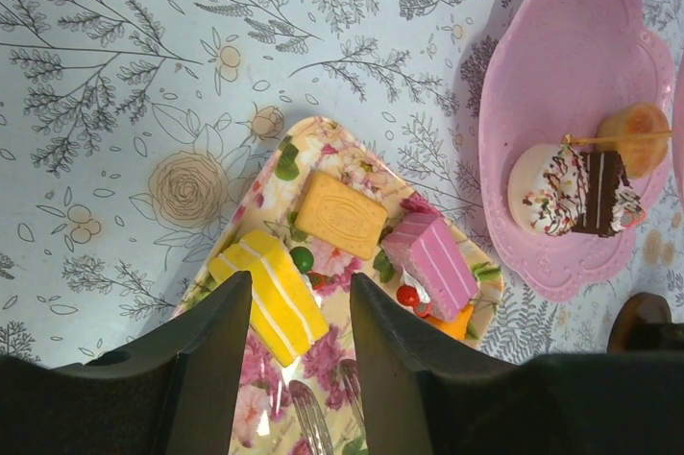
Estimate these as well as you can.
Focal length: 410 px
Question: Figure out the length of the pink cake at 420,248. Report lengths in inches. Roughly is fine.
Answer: around 3 inches

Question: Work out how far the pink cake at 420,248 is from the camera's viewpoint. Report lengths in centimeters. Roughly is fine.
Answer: Roughly 25 centimeters.

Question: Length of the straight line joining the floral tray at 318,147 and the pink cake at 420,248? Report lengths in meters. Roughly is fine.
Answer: I'd say 0.08 meters.

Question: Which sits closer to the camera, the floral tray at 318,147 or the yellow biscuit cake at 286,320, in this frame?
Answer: Pretty sure it's the yellow biscuit cake.

